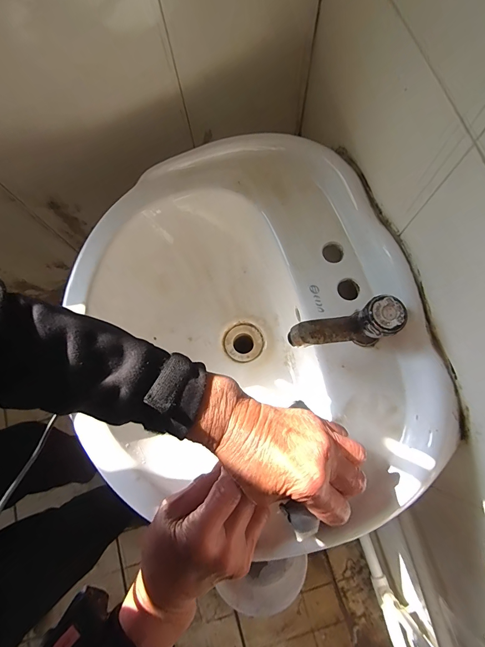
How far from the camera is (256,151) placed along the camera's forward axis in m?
0.432

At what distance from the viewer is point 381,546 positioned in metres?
0.854

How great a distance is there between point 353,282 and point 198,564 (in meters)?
0.334

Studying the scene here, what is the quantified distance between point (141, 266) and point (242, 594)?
2.813 feet

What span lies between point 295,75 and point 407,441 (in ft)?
1.714

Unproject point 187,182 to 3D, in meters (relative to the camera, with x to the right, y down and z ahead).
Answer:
(-0.077, -0.196, 0.451)

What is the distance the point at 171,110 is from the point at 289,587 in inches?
41.42

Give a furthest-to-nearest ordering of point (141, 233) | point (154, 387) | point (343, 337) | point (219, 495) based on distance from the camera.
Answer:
point (141, 233), point (343, 337), point (219, 495), point (154, 387)

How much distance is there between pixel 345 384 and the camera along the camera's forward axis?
14.58 inches

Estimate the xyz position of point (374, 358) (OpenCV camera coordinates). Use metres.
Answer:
(0.152, 0.041, 0.374)

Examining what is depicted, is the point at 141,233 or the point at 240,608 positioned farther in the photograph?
the point at 240,608

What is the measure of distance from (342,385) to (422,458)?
0.102 m

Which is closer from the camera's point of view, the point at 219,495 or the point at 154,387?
the point at 154,387

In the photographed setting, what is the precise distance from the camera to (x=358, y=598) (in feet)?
3.146

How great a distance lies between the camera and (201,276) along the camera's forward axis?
0.525m

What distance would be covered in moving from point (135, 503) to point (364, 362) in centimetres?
30.3

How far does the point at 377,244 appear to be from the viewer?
1.230 ft

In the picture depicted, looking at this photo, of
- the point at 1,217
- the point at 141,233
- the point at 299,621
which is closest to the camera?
the point at 141,233

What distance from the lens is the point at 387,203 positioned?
481 mm

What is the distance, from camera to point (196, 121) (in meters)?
0.510

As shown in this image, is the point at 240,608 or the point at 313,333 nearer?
the point at 313,333

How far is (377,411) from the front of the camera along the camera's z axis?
0.366m

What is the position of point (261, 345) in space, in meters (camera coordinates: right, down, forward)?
(0.030, 0.035, 0.517)
